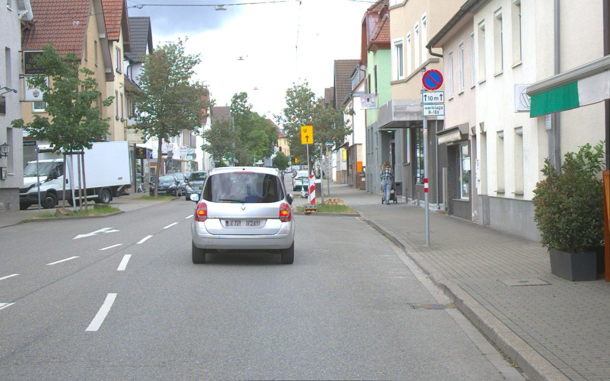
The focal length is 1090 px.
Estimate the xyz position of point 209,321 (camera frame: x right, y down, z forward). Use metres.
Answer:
(-0.94, 1.35, 10.94)

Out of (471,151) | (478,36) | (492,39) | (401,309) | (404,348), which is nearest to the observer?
(404,348)

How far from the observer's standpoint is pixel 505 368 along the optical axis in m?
8.50

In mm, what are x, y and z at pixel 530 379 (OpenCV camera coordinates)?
(1695, 1426, 8101)

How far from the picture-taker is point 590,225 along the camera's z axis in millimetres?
13159

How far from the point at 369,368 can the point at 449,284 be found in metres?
5.81

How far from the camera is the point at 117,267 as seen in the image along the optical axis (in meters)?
16.9

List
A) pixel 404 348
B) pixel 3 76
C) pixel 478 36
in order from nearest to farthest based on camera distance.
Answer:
pixel 404 348
pixel 478 36
pixel 3 76

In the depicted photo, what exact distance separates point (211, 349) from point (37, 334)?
1.73m

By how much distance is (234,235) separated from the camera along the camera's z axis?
1664cm

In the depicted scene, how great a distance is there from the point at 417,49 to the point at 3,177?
654 inches

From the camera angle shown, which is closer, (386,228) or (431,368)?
(431,368)

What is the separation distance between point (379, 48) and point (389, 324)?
4972cm

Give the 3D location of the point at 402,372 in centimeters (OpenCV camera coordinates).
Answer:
(76, 140, 828)

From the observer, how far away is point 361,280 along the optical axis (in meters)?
15.1

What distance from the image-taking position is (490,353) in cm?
927

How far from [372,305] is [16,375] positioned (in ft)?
17.0

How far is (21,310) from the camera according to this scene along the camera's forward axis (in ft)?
38.2

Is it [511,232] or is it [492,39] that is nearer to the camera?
[511,232]

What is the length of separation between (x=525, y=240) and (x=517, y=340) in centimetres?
1185

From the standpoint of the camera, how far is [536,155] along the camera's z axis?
20.5 meters

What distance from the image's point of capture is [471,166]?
102 feet

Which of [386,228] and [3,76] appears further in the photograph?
[3,76]
